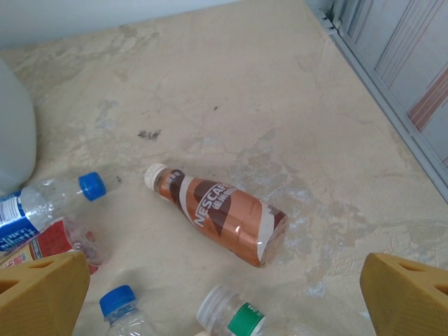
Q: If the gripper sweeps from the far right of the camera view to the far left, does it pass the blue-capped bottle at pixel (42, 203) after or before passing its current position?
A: After.
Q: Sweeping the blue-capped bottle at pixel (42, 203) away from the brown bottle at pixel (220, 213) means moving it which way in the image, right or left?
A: Left.
